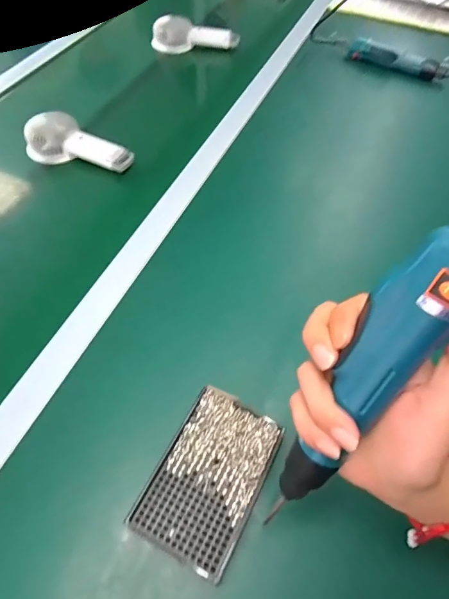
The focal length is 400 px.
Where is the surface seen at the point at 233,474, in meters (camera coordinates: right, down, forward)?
(0.008, 0.155, 0.355)

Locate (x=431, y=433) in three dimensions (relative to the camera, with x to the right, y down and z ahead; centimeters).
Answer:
(11.2, 7.3, 21.7)

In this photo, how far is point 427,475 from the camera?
0.224 metres

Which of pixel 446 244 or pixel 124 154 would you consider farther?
pixel 124 154

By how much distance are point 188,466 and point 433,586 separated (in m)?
0.224

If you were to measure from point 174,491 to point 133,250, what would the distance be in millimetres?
302

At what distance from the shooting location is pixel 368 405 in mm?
223

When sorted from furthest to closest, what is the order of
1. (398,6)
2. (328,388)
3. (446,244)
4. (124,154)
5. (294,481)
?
1. (398,6)
2. (124,154)
3. (294,481)
4. (328,388)
5. (446,244)

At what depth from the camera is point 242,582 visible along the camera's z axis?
1.076 feet

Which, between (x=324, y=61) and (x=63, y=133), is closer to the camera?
(x=63, y=133)

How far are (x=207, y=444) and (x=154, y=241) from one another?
11.13 inches

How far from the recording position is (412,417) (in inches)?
8.72

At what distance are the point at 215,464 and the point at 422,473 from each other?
0.620ft

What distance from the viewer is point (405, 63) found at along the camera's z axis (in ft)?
2.648

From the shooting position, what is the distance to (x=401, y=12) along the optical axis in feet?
3.318

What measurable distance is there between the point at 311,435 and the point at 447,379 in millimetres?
81

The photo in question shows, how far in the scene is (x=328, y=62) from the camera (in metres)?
0.866

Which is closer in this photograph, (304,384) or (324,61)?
(304,384)

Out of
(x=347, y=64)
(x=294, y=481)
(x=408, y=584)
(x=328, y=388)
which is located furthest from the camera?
(x=347, y=64)

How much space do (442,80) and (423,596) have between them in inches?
33.97

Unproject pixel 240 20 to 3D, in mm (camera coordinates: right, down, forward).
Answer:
(48, -813, 1167)

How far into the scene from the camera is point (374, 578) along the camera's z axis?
1.101 feet

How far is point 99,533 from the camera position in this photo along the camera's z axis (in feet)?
1.335
